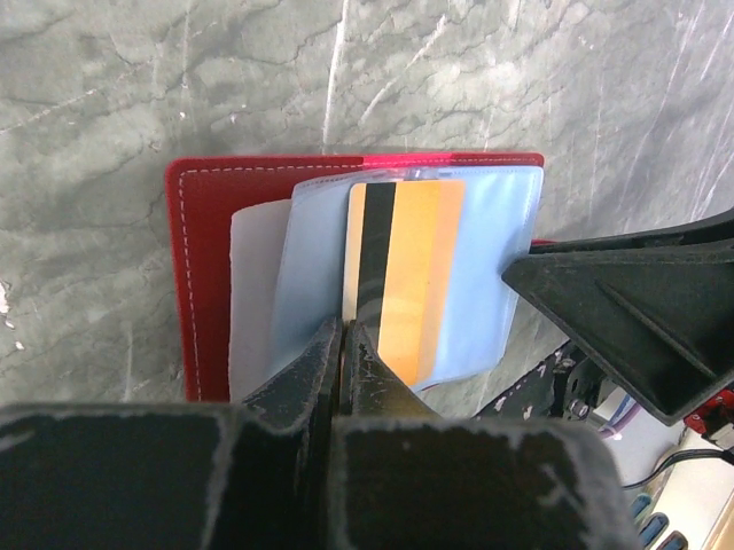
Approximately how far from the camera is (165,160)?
4.28 inches

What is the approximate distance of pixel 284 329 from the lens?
136 millimetres

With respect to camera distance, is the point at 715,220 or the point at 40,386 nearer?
the point at 40,386

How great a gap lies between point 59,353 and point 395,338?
104mm

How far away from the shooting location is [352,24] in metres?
0.127

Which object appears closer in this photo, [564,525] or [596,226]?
[564,525]

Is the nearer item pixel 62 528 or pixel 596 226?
pixel 62 528

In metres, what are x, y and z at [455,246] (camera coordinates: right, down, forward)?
(0.034, -0.012, 0.170)

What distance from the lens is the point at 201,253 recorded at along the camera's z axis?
11.9 cm

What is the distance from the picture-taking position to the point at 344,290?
14.3 cm

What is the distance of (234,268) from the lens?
12.4 centimetres

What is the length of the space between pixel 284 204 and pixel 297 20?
4.8cm

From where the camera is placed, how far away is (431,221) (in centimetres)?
15.7

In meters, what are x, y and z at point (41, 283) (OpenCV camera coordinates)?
(-0.074, 0.001, 0.101)

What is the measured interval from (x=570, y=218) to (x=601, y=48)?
0.267ft

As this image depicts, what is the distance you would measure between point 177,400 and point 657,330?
0.162 metres

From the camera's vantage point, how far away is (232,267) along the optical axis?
124 mm
